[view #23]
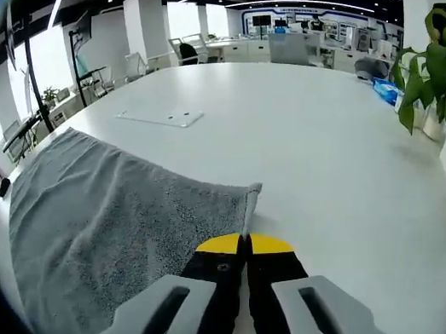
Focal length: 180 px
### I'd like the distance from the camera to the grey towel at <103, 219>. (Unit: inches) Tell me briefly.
6.4in or so.

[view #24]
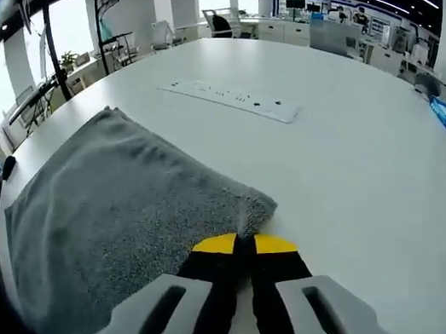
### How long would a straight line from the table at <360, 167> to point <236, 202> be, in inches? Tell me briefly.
Approximately 5.8in.

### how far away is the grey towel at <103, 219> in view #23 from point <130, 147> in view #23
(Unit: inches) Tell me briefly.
Close to 6.1in.

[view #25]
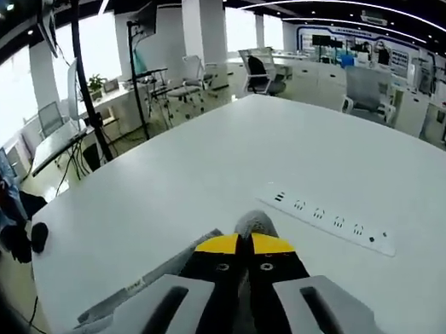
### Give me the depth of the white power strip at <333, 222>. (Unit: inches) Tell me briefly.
Somewhere near 10.5in.

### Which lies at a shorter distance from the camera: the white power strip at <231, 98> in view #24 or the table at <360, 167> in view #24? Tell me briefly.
Closer: the table

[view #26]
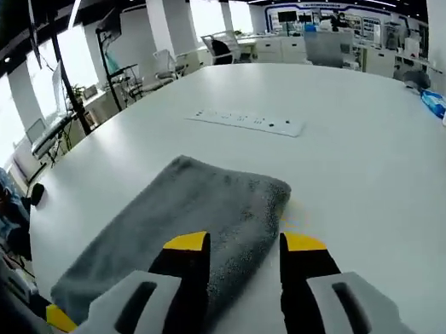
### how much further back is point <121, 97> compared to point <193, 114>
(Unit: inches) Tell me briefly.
Something like 58.3in.

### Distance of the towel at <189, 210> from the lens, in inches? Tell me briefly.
Roughly 8.5in.

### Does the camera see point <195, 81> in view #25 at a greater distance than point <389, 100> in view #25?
yes

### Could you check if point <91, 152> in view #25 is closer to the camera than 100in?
yes

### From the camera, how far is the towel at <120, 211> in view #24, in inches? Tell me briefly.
I'd say 5.8in.

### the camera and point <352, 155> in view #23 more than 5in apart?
yes

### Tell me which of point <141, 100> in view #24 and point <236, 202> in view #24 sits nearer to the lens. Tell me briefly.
Going with point <236, 202> in view #24.

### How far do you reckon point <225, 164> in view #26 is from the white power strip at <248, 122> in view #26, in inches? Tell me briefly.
Roughly 5.2in.

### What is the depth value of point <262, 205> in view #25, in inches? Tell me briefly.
That's 12.9in.

